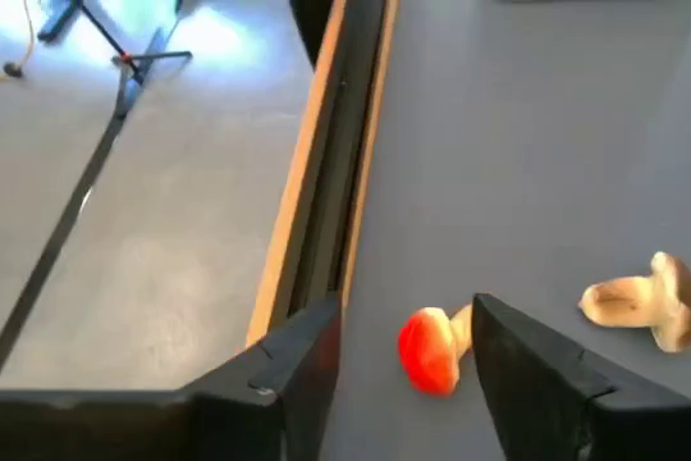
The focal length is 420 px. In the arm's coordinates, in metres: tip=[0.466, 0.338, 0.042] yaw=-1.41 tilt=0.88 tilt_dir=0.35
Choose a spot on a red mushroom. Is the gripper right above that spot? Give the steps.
Red mushroom: pixel (431, 351)
Where the gripper would land: (424, 336)
Gap right in the image ~ 0.002 m
Gap up in the image ~ -0.005 m
Image right, in the arm's axes = (cos(yaw), sin(yaw)) = (cos(-1.41), sin(-1.41)) = (0.160, -0.987)
Image up, in the arm's axes = (-sin(yaw), cos(yaw)) = (0.987, 0.160)
Move = gap right * image right + gap up * image up = 0.002 * (0.160, -0.987) + (-0.005) * (0.987, 0.160) = (-0.005, -0.003) m
Target = tip + move = (0.466, 0.338) + (-0.005, -0.003) = (0.461, 0.335) m
Distance to move = sqrt((-0.005)**2 + (-0.003)**2) = 0.006 m
Lined up (within 0.02 m)? 0.006 < 0.02, so yes
